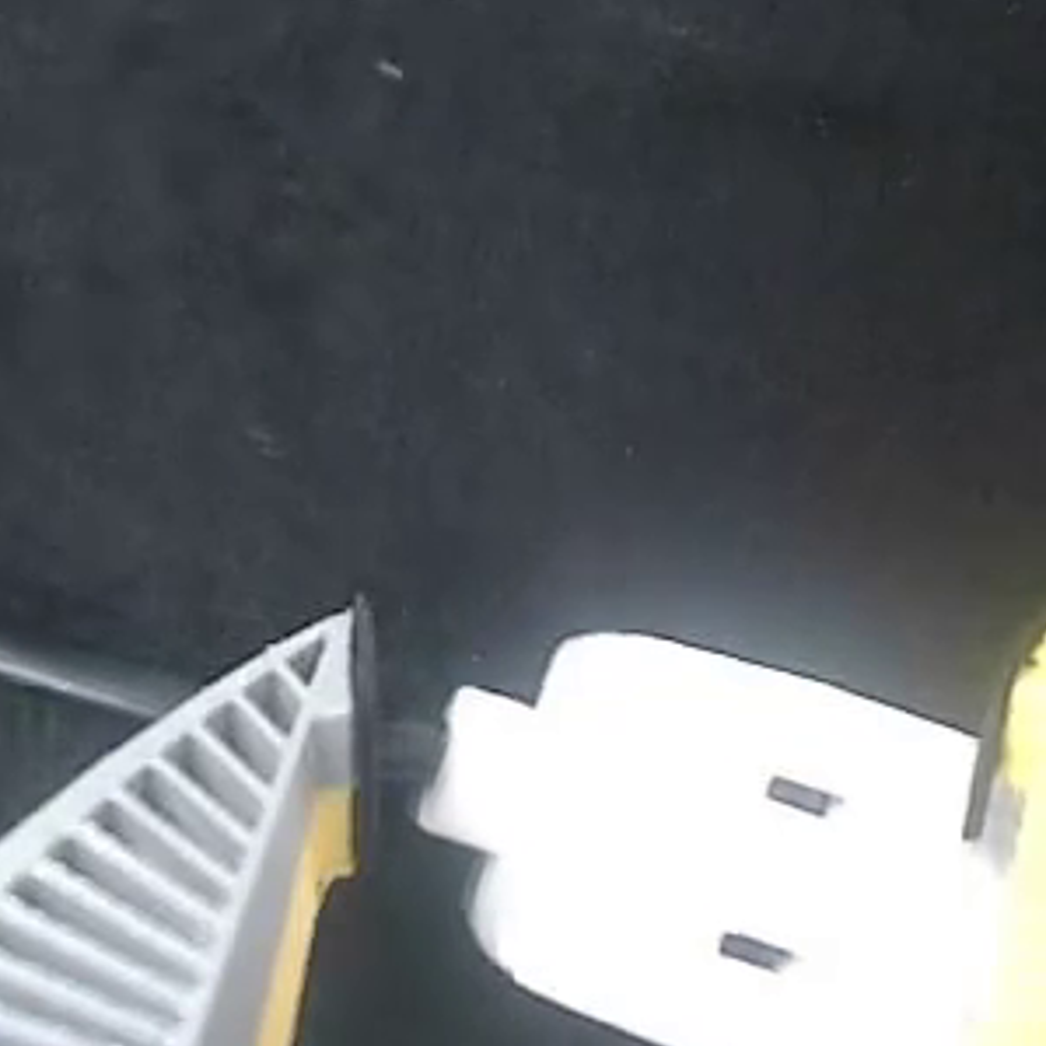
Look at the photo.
Q: What's the camera's distance to the white outlet socket? Answer in a sentence.
A: From the lens, the white outlet socket is about 12.8 cm away.
Q: How wide do my fingers need to spread to hold the white outlet socket? Answer in a sentence.
A: The true width of the white outlet socket is 3.1 cm.
Q: how long the white outlet socket is? Answer in a sentence.
A: The physical length of the white outlet socket comes to roughly 4.3 cm.
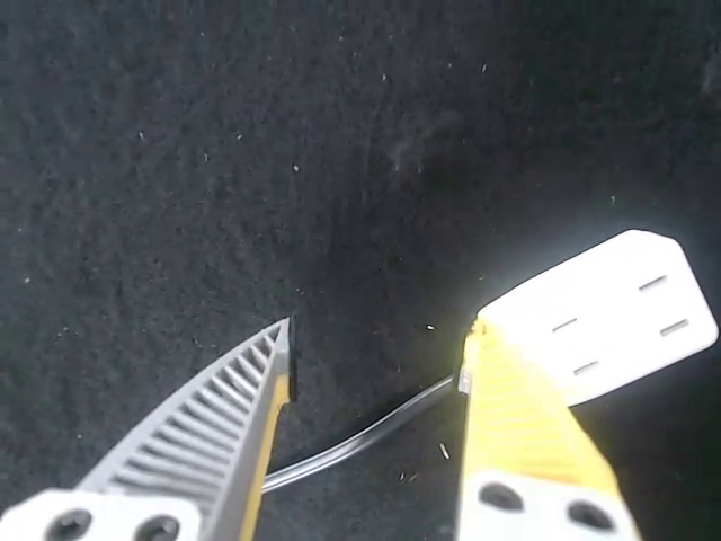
Q: What's the camera's distance to the outlet socket? Answer in a sentence.
A: From the lens, the outlet socket is about 12.3 cm away.
Q: How wide do my fingers need to spread to hold the outlet socket? Answer in a sentence.
A: The true width of the outlet socket is 4.0 cm.
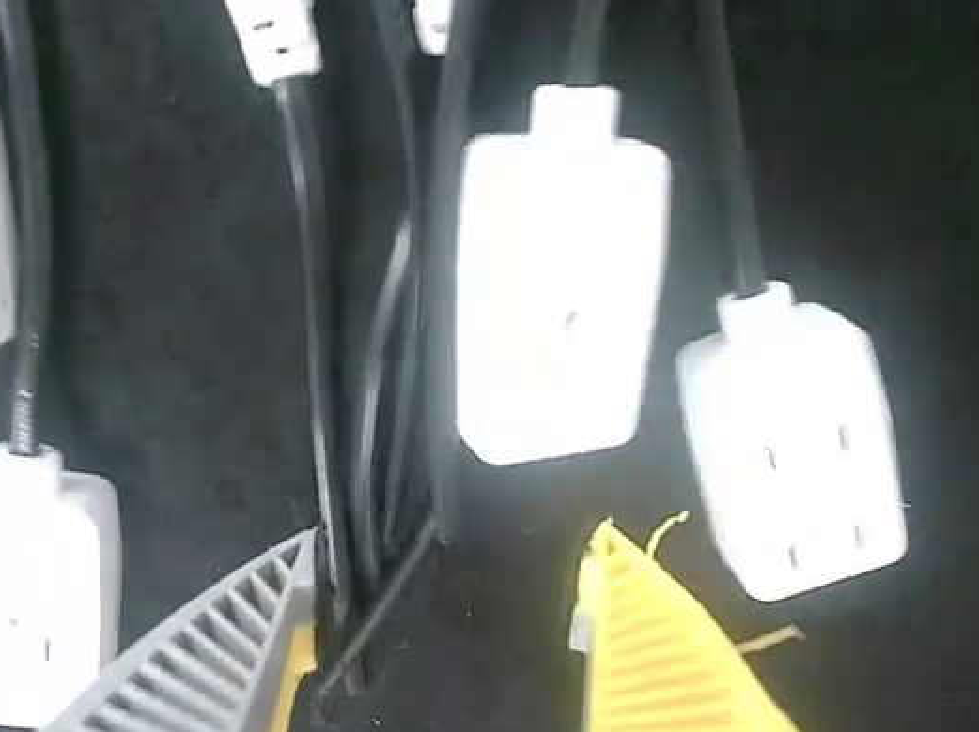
Q: What's the camera's distance to the white outlet sockets? Answer in a sentence.
A: From the lens, the white outlet sockets is about 12.7 cm away.
Q: How wide do my fingers need to spread to hold the white outlet sockets? Answer in a sentence.
A: The true width of the white outlet sockets is 3.1 cm.
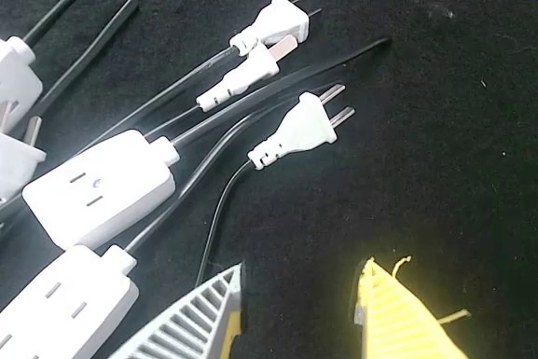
Q: What's the camera's distance to the sockets? Answer in a sentence.
A: From the lens, the sockets is about 16.4 cm away.
Q: How wide do my fingers need to spread to hold the sockets? Answer in a sentence.
A: The true width of the sockets is 3.4 cm.
